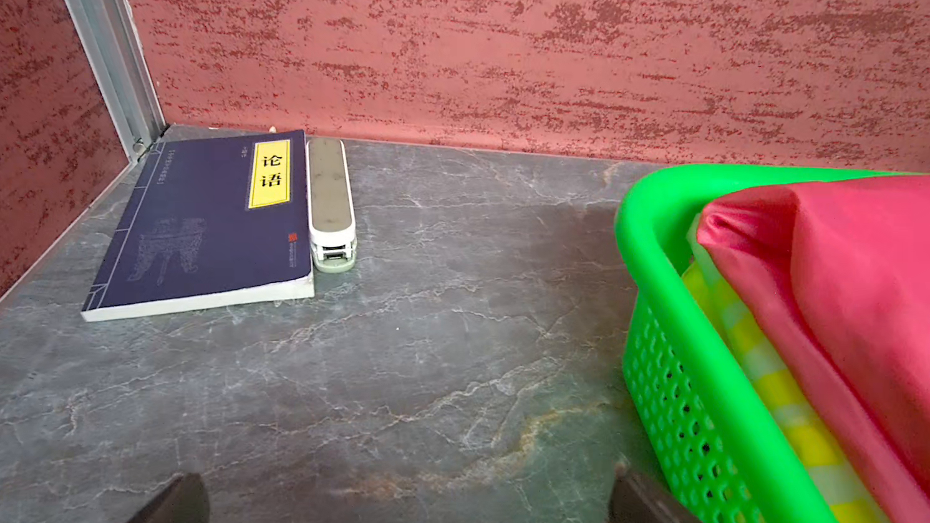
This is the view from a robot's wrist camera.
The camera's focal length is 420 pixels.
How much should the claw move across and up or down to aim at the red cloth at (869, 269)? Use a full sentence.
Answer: The planar move that aligns the end effector with the red cloth at (869, 269) is 155 millimeters to the right and 20 millimeters up.
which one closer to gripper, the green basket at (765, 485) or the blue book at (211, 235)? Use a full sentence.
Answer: Out of the green basket at (765, 485) and the blue book at (211, 235), the TCP is closer to the green basket.
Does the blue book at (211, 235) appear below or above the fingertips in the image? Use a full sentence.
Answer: In the image, the blue book at (211, 235) is above the fingertips.
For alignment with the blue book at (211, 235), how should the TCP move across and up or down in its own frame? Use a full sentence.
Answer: The alignment correction needed for the blue book at (211, 235) in the gripper frame is 136 millimeters to the left and 32 millimeters down.
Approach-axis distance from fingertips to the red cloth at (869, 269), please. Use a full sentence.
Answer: Only counting the approach direction, the red cloth at (869, 269) is forward of the fingertip plane by 62 millimeters.
